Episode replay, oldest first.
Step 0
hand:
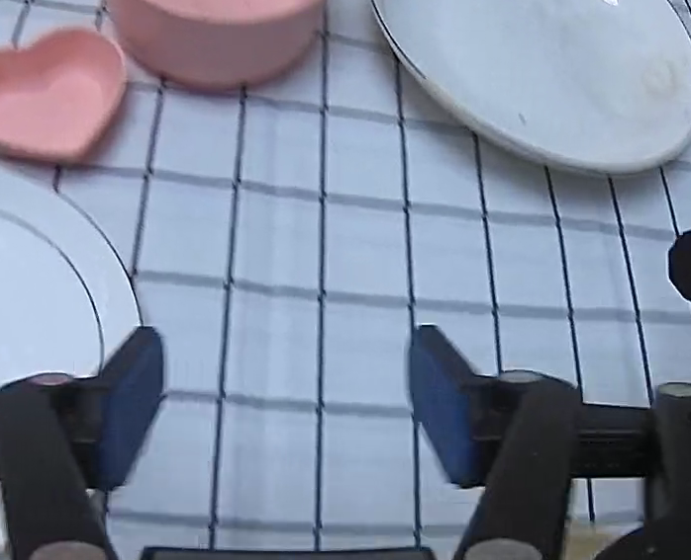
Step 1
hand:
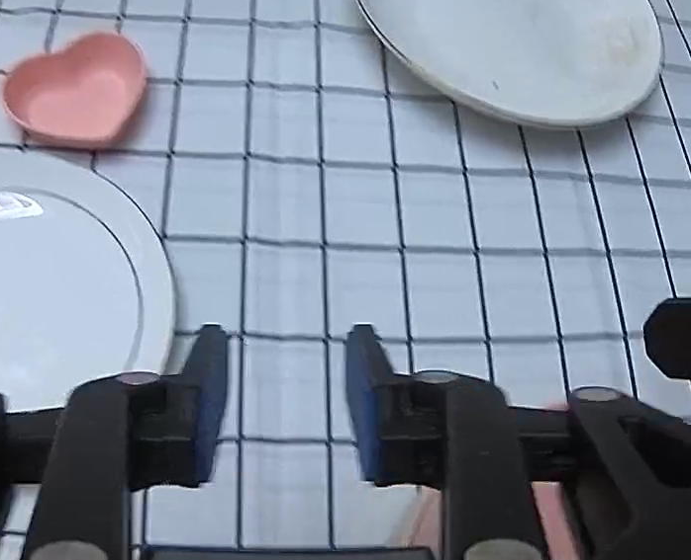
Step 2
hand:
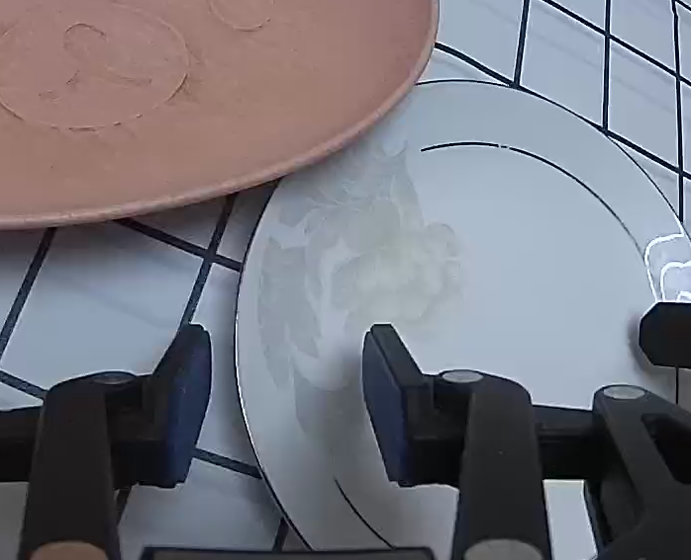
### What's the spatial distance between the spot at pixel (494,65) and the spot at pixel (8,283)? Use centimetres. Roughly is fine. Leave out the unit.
17

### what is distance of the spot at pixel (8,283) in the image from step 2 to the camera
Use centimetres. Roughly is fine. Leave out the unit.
16

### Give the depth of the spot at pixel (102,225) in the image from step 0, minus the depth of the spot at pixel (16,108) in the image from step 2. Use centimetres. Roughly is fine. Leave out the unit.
12

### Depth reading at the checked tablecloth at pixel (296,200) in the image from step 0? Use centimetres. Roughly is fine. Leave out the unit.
32

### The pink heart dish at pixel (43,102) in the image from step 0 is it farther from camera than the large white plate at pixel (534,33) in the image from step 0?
No

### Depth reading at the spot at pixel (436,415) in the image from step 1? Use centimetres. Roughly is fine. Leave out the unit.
10

